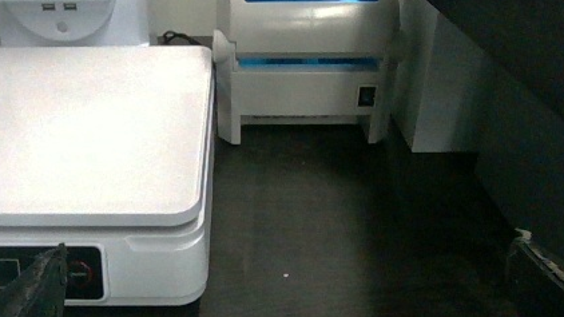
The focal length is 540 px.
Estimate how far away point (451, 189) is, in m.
0.496
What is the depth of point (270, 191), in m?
0.496
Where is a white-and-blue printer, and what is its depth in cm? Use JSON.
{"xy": [308, 23], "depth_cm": 50.0}
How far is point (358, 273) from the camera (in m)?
0.404
